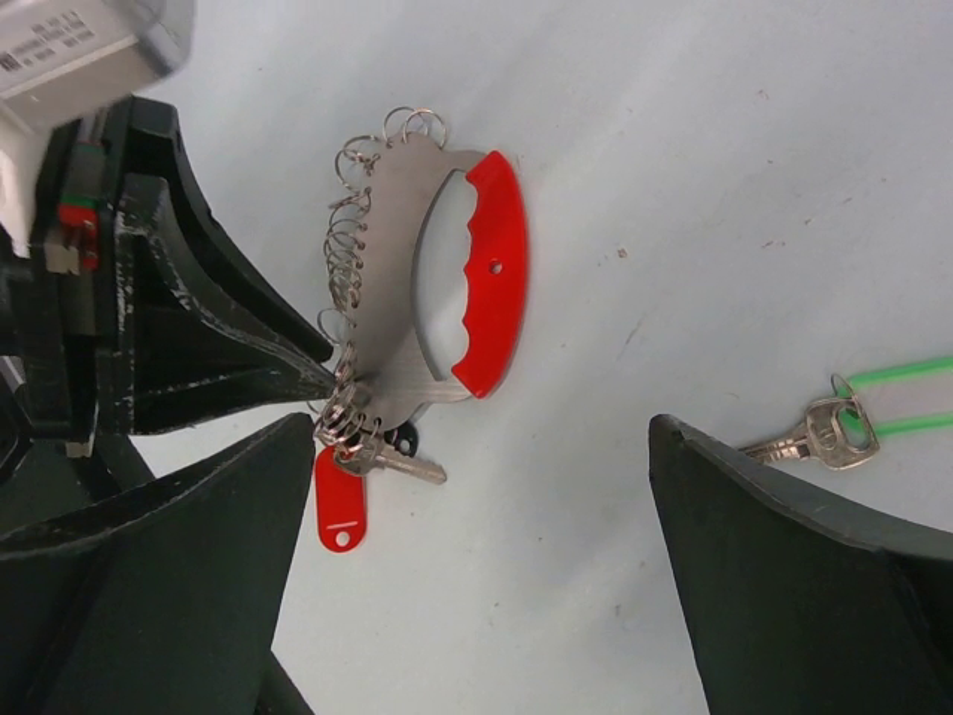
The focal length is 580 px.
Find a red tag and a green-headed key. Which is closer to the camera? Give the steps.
Red tag: pixel (341, 502), depth ≈ 27.2 cm
Green-headed key: pixel (834, 432), depth ≈ 20.6 cm
Compare the depths: 20.6 < 27.2
Closer: green-headed key
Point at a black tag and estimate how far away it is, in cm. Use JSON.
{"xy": [404, 437], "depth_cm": 26.9}
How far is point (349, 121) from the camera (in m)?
0.319
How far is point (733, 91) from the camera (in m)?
0.245
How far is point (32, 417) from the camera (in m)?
0.178
